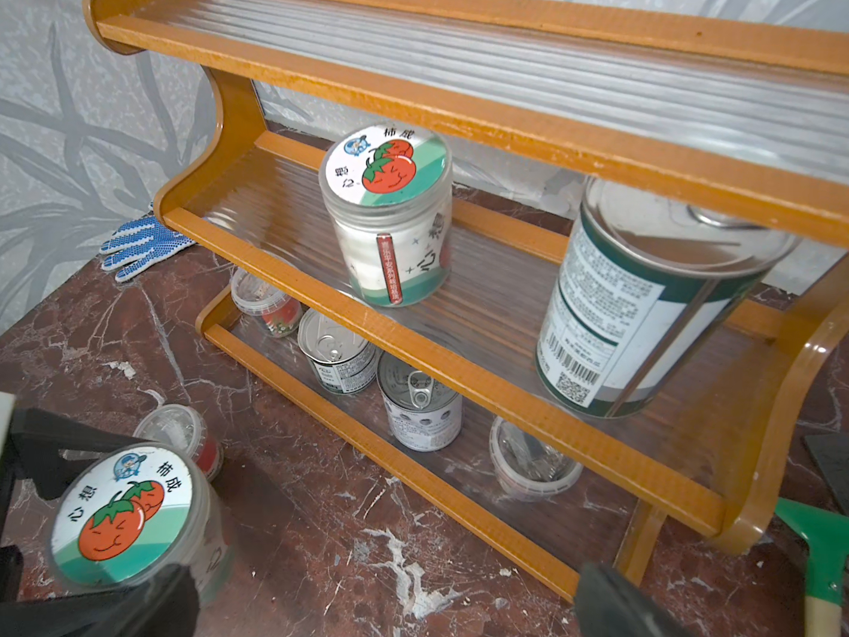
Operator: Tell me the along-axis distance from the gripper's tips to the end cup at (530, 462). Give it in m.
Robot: 0.178m in the pointing direction.
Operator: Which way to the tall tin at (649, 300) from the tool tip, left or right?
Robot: Right, I think.
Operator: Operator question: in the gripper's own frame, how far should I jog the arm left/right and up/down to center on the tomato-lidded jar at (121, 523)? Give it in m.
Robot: Go 0.152m to the left and 0.097m down.
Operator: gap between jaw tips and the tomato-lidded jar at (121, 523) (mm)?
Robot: 206mm from the fingertips.
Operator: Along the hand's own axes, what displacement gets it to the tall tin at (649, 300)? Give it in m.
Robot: The fingertips will meet the tall tin at (649, 300) after a gripper-frame move of 0.101m to the right, 0.034m up and 0.086m forward.
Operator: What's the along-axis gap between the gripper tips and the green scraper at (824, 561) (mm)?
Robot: Approx. 134mm.
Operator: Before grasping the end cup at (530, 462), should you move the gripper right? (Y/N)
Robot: Y
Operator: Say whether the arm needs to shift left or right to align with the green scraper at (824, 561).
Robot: Right, I think.
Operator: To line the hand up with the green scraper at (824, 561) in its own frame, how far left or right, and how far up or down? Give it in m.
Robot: Move the gripper 0.312m to the right and 0.165m down.
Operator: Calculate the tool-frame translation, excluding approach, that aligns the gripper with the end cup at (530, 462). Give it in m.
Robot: The sideways and vertical offset from the gripper's axis to the end cup at (530, 462) is 0.110m to the right and 0.121m down.
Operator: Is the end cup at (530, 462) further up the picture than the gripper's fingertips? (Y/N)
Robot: Y.
